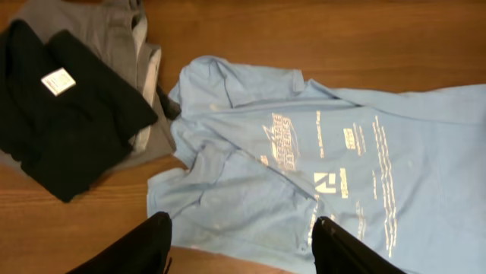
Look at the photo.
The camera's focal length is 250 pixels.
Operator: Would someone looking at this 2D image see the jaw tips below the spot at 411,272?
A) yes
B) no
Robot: B)
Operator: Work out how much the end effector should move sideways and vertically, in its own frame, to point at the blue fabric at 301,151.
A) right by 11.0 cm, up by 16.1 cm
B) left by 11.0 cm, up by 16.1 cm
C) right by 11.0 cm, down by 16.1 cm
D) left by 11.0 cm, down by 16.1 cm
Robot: C)
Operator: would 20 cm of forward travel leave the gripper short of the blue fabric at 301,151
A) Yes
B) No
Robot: A)
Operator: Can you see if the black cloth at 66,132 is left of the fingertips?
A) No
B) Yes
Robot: B)
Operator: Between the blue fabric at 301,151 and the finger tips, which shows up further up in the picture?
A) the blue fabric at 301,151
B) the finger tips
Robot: A)
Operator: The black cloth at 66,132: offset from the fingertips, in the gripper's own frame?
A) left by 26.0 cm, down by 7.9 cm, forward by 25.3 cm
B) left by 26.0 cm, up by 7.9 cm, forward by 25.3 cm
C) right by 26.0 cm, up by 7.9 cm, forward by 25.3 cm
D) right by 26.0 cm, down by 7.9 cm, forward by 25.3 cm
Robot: A)
